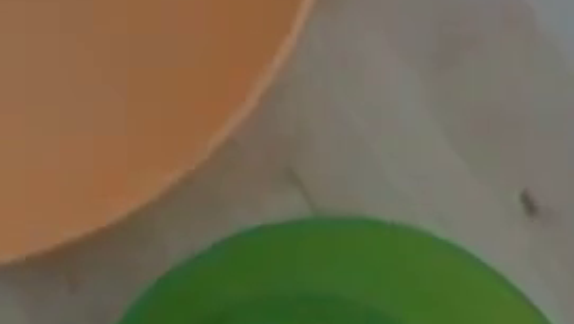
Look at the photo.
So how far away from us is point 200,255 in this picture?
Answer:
20.0 centimeters
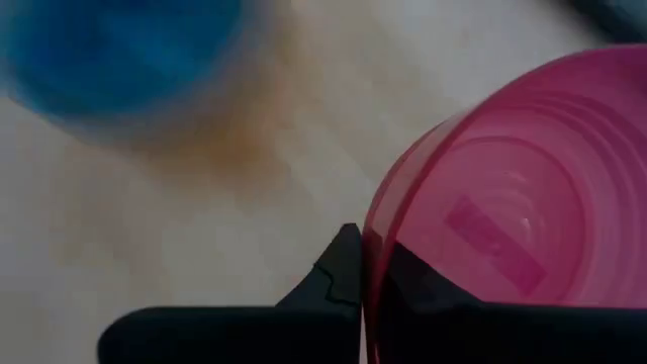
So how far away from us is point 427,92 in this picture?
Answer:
24.1 centimeters
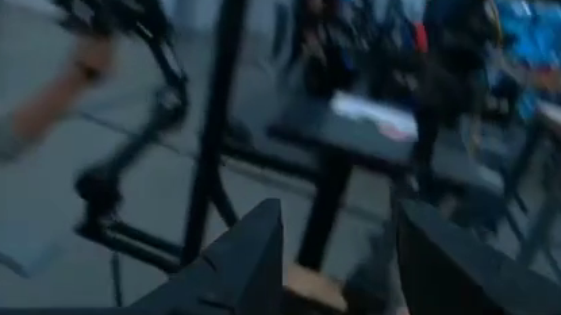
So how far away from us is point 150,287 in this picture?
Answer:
88.8 centimeters
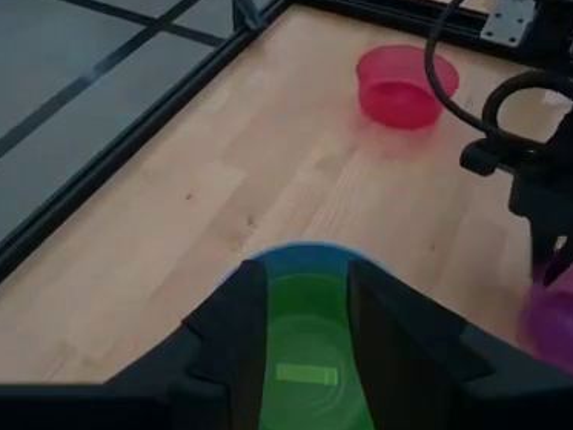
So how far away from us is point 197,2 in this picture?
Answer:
213.4 centimeters
